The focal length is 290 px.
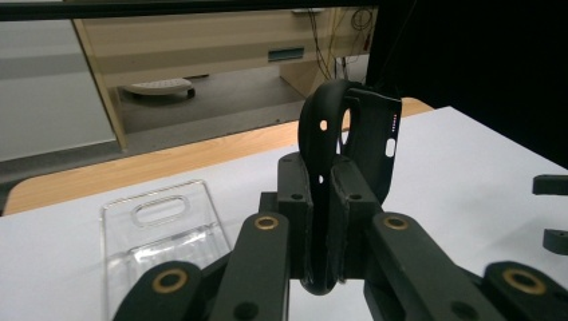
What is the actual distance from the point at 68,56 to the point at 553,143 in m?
1.79

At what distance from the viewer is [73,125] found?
1254 millimetres

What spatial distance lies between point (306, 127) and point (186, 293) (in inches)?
2.66

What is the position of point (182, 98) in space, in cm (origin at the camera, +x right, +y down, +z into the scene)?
(-65.9, -40.0, 187.3)

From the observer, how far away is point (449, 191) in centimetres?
42.7

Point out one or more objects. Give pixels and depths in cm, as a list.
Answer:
- case (335, 142): 10.1 cm

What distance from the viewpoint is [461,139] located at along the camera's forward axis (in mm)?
538

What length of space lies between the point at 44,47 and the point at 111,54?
0.21m

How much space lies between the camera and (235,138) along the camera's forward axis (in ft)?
1.75

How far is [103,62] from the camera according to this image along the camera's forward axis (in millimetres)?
1194

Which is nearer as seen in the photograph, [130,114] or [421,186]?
[421,186]

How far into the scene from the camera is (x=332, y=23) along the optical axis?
154.0 cm

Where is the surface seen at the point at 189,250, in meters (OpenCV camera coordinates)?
(-0.106, 0.101, 0.323)

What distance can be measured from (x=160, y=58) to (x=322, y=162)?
1.39 m

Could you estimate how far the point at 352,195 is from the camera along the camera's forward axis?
80mm

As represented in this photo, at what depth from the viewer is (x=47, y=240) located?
325 millimetres

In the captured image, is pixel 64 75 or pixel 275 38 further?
pixel 275 38

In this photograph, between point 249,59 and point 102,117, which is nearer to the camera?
point 102,117
